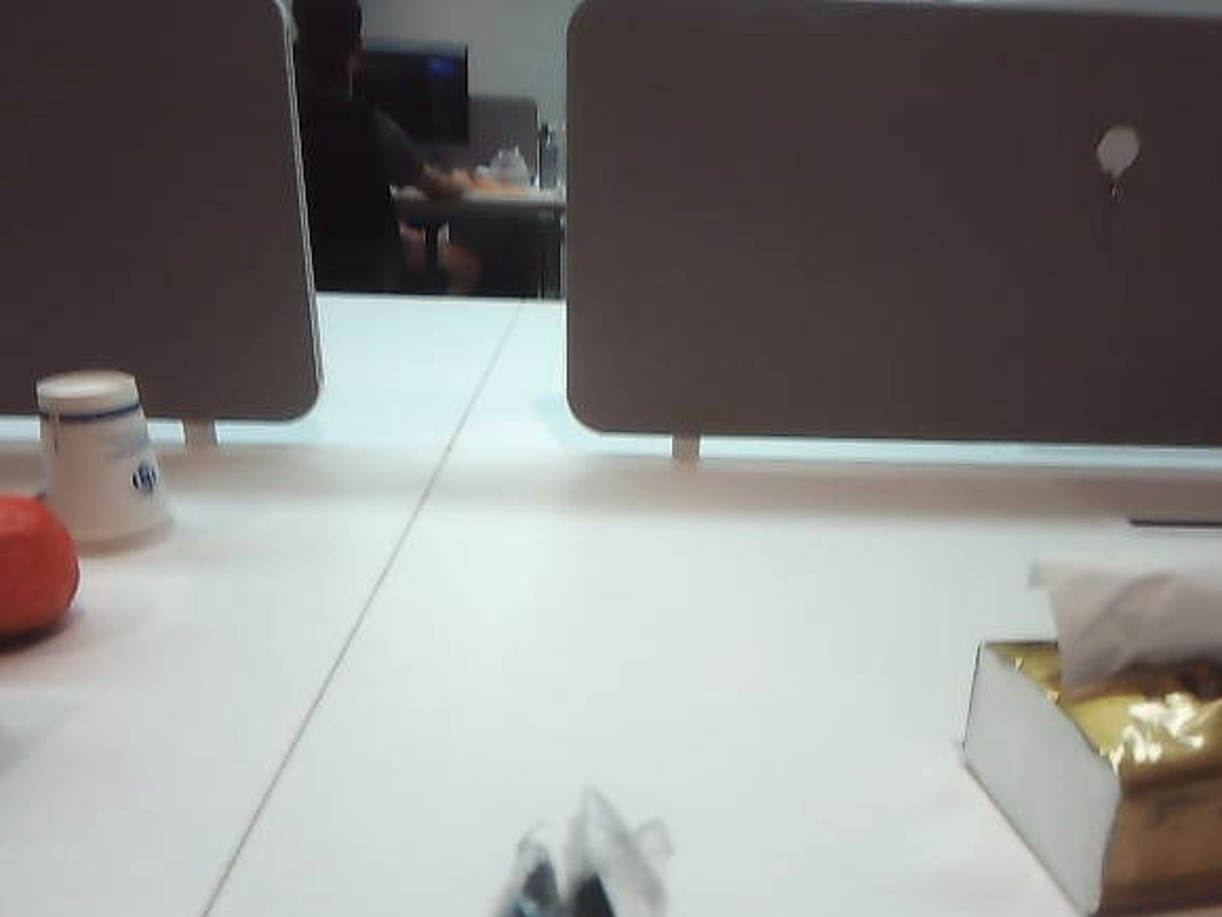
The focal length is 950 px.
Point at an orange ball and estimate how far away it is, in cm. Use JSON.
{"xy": [20, 563], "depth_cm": 46.9}
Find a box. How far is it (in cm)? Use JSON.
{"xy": [1157, 785], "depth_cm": 32.4}
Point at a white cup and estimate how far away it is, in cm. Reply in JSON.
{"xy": [104, 485], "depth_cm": 58.4}
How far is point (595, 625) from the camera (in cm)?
53.1
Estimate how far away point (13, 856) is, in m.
0.352
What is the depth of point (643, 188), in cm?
71.3
